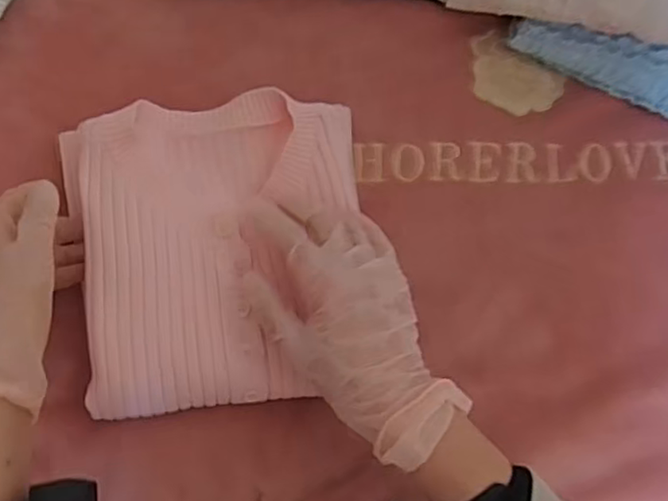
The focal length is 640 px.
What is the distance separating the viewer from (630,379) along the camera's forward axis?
52.4cm

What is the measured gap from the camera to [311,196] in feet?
1.563

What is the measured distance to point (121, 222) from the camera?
42.3 centimetres

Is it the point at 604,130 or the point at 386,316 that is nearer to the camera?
the point at 386,316

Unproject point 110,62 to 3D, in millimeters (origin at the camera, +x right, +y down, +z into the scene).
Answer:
(-184, -156, 504)

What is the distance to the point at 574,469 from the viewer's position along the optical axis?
50.3 centimetres

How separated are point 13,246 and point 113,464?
0.543ft

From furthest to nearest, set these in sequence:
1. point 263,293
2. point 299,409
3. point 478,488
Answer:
point 299,409 > point 263,293 > point 478,488

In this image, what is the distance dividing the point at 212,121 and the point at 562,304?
0.297m

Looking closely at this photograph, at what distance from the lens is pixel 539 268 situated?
0.520m

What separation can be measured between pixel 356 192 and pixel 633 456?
28.0cm

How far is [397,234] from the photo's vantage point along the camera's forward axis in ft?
1.674

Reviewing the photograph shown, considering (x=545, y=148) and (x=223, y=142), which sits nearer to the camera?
(x=223, y=142)

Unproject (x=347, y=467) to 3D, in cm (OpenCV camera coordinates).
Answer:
(0.7, 15.4, 46.1)

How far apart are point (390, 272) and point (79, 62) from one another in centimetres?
30.4

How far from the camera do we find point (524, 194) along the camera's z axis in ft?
1.755

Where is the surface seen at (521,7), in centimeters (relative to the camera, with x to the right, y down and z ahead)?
(13.4, -18.0, 50.3)

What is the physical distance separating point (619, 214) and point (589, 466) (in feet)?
0.633

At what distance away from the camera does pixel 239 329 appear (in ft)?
1.422

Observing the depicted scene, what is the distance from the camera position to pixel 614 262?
1.749 feet

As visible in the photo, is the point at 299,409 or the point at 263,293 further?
the point at 299,409

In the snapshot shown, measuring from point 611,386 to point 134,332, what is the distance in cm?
35.5

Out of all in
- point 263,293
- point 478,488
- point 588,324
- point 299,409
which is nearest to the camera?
point 478,488
